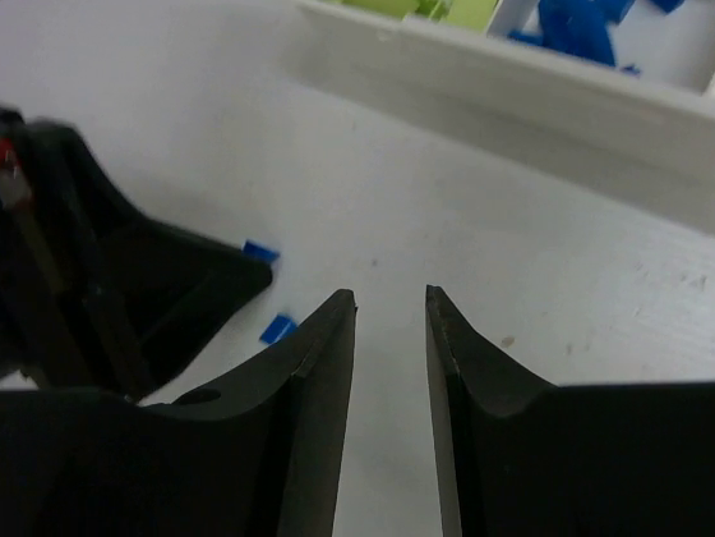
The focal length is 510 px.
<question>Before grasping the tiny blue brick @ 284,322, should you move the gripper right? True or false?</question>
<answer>False.</answer>
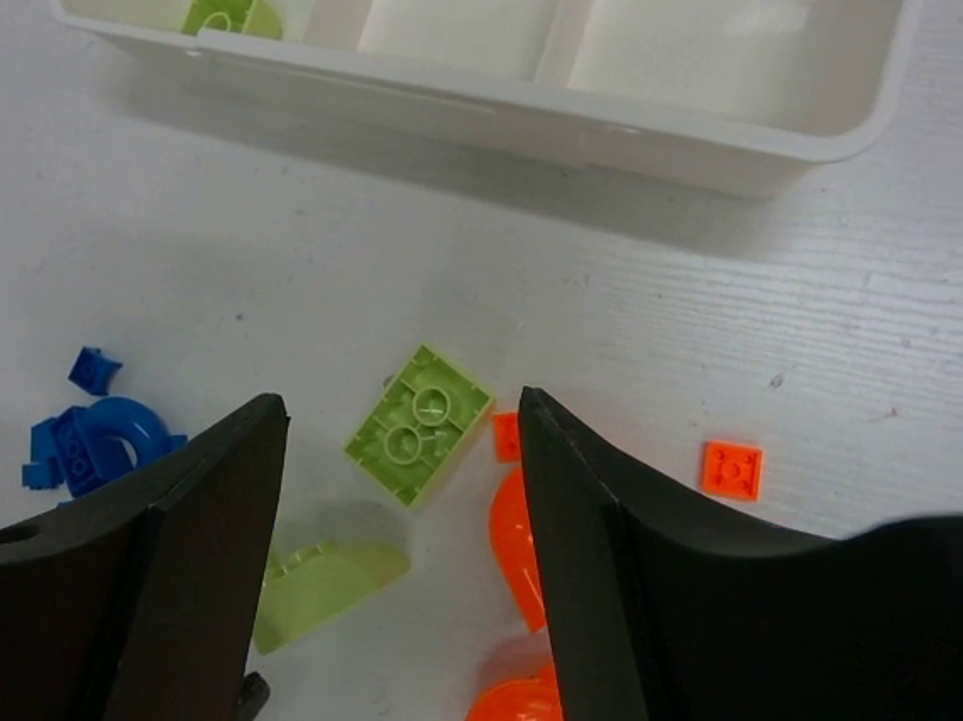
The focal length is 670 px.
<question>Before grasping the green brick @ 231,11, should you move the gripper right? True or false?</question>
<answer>False.</answer>
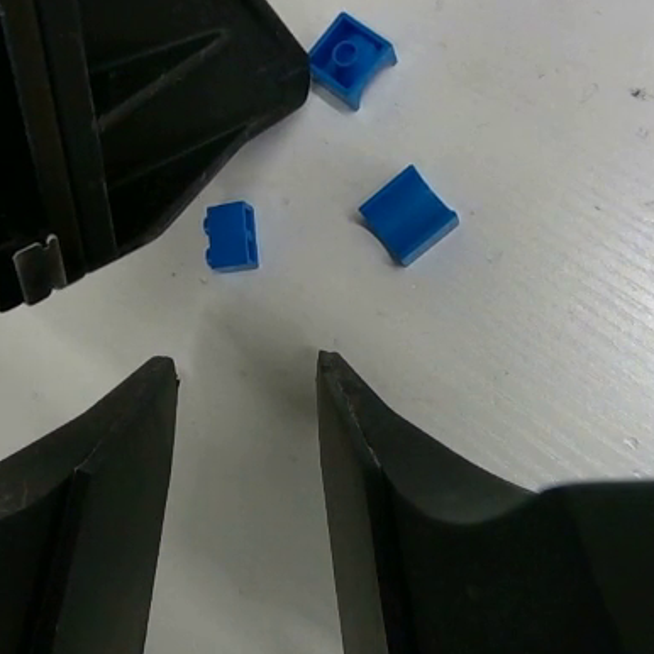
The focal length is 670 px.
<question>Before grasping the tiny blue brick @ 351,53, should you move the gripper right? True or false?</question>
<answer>True.</answer>
